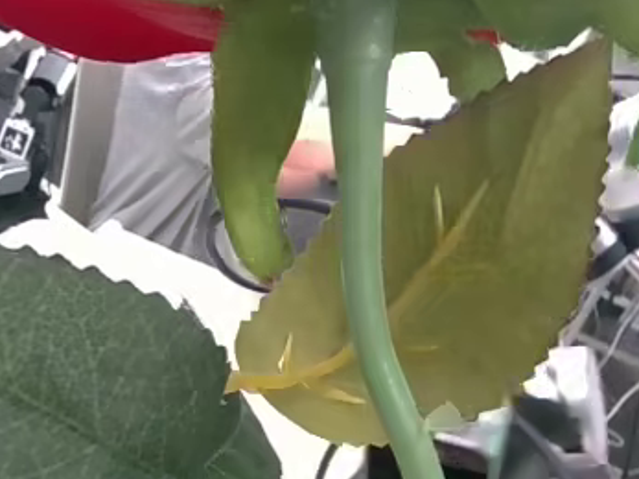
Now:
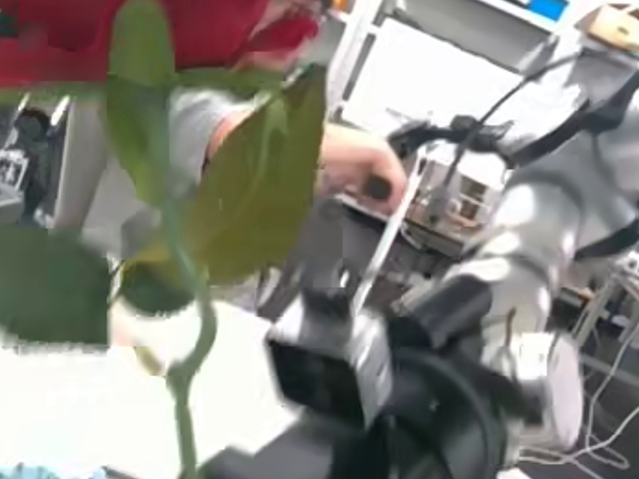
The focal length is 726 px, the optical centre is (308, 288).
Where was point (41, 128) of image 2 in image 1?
[47, 97]
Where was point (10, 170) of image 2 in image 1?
[16, 139]
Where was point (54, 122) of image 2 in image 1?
[60, 92]
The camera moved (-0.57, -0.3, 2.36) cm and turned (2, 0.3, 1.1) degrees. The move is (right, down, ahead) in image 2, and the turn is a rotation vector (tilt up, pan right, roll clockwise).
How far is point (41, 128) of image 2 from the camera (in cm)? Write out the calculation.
Match in image 1: (47, 97)
Lens distortion: small
With the camera's turn undone = (47, 97) rotated by (-2, -0.3, -1.1) degrees = (42, 129)
Disparity in x = 42 - 41 = 1 px, too small to triangulate
Depth ≈ 207.6 cm
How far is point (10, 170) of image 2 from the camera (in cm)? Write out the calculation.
Match in image 1: (16, 139)
Lens distortion: small
With the camera's turn undone = (16, 139) rotated by (-2, -0.3, -1.1) degrees = (11, 171)
Disparity in x = 11 - 10 = 1 px, too small to triangulate
Depth ≈ 206.1 cm
